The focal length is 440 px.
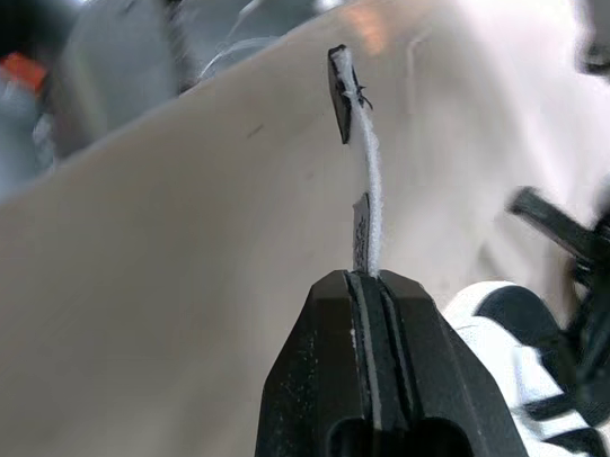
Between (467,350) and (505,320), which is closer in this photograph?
(467,350)

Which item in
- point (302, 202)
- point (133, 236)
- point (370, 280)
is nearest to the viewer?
point (370, 280)

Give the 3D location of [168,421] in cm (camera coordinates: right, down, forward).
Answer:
(-2.9, 4.2, 9.5)

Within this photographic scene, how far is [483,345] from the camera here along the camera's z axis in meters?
0.146

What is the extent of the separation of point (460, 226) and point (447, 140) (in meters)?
0.049

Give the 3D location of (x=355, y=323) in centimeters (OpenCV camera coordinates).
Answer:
(0.8, 1.5, 7.1)

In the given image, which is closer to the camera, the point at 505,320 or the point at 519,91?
the point at 505,320

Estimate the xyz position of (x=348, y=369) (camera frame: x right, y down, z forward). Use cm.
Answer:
(0.6, 2.0, 6.2)

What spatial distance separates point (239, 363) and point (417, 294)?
2.09 inches

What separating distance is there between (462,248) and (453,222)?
0.041 ft

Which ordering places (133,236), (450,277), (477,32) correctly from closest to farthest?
1. (133,236)
2. (450,277)
3. (477,32)

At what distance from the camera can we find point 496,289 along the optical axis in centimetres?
17.7

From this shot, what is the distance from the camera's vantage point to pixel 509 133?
280 millimetres

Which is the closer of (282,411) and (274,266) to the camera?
(282,411)

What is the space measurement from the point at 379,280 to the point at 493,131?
219mm

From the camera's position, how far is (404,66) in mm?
224

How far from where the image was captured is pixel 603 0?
210mm

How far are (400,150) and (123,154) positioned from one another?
0.121 m

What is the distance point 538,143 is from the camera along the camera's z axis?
1.008 feet

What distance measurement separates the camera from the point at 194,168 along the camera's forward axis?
4.89 inches

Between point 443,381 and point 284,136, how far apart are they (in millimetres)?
108

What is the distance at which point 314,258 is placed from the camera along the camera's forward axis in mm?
139

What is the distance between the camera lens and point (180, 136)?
12.5 centimetres
